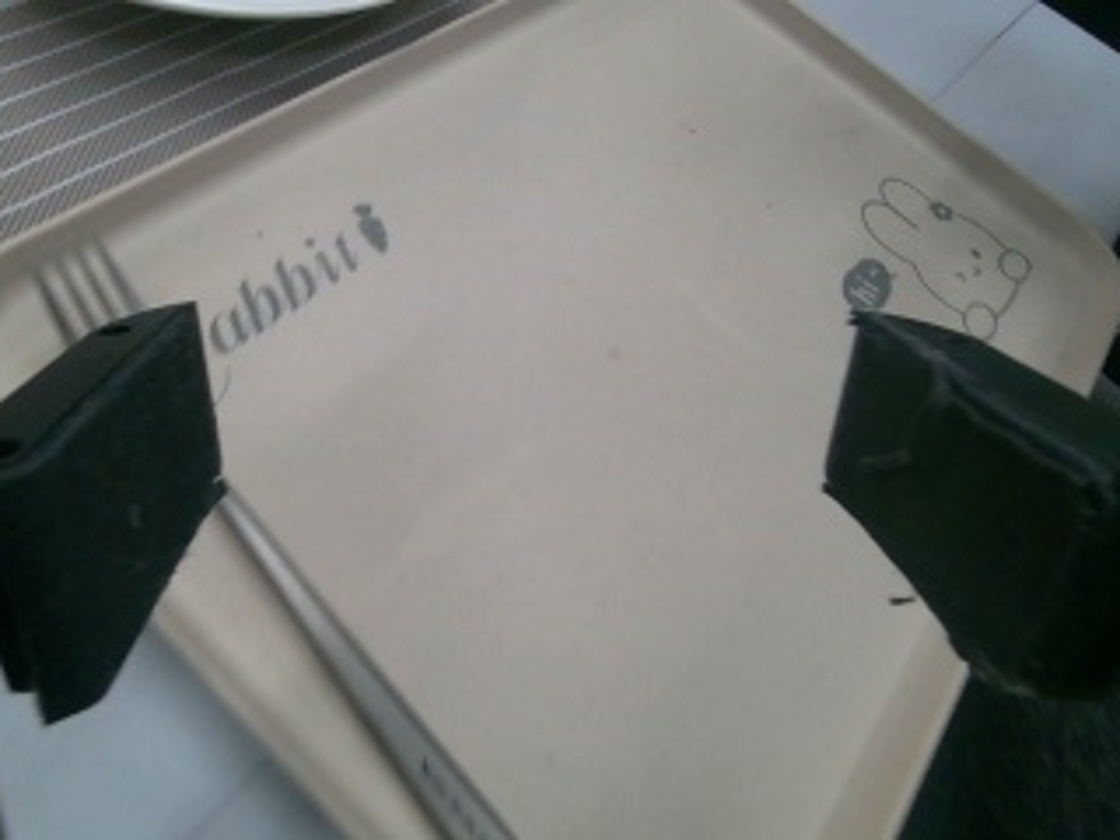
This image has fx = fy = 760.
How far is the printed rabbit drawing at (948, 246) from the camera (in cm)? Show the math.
Physical size ≈ 7.2 cm
Opposite edges: (884, 182), (1008, 306)
Apparent size = sqrt((1008 - 884)^2 + (306 - 182)^2) = 175 px
Distance = focal length * physical size / apparent size = 760 * 7.2 / 175 = 31.3 cm
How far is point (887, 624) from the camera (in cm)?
22.5
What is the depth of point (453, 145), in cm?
27.2
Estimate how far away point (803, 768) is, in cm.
19.8
